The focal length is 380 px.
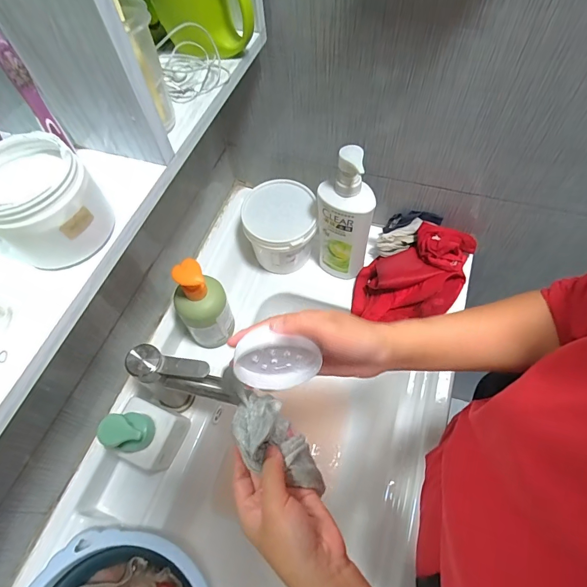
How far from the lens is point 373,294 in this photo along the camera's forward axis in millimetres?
670

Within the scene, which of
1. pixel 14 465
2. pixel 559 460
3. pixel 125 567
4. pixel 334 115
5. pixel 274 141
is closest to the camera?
pixel 559 460

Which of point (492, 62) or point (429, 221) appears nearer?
point (492, 62)

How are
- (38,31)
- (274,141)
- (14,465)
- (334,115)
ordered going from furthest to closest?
(274,141)
(334,115)
(14,465)
(38,31)

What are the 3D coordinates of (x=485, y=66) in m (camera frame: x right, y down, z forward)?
(0.220, -0.260, 0.441)

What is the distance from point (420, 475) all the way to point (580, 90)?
0.50 m

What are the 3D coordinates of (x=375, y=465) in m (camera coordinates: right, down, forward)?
(0.126, 0.265, 0.593)

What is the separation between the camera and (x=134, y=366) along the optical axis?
0.45 meters

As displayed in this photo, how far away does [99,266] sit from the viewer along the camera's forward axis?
309 millimetres

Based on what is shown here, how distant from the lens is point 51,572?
0.43 m

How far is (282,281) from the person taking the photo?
27.74 inches

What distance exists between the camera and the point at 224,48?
16.67 inches

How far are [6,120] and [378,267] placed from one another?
20.73 inches

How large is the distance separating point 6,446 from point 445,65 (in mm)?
642

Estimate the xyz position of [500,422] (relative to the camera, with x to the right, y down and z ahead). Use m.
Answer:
(0.165, 0.102, 0.306)

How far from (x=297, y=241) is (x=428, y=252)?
21.3 cm

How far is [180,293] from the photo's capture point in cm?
53.9

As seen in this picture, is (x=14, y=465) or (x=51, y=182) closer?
(x=51, y=182)

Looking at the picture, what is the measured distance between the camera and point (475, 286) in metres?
0.75

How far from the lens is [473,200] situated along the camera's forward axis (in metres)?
0.61

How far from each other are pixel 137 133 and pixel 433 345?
320 mm

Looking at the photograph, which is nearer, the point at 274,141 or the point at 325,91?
the point at 325,91

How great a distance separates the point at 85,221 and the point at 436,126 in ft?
1.48
